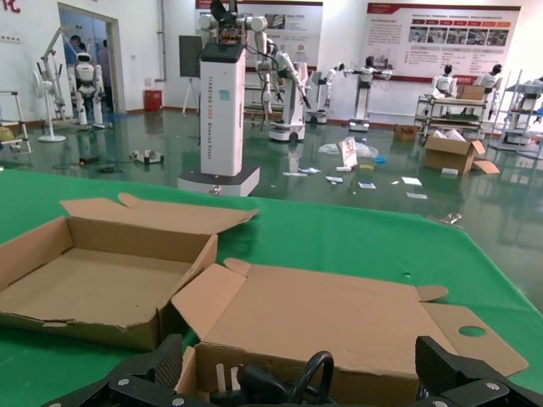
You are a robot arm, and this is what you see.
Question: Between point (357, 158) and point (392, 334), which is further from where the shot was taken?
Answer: point (357, 158)

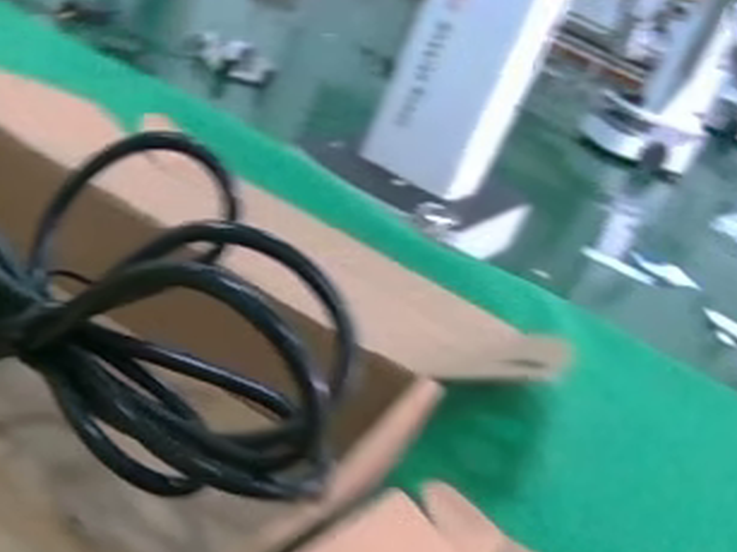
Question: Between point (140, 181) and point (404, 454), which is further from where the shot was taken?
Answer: point (140, 181)

